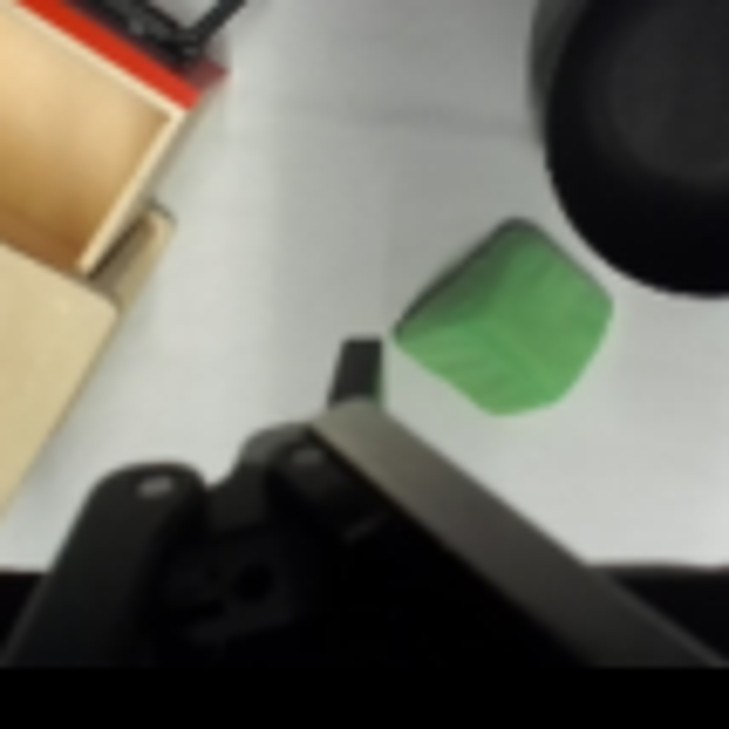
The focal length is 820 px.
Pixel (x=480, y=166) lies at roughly 42.8 cm from the camera.
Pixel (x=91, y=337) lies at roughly 37.0 cm from the camera.
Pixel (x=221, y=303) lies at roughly 47.2 cm from the camera.
